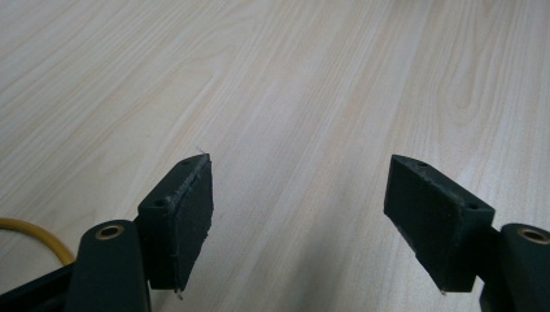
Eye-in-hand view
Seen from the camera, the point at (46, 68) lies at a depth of 0.216 m.
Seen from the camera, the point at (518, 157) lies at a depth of 0.154 m.
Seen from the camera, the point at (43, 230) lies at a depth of 0.152 m.
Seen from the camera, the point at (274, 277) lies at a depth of 0.134 m.
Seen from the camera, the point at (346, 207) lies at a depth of 0.148 m.
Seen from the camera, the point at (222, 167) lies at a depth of 0.165 m.
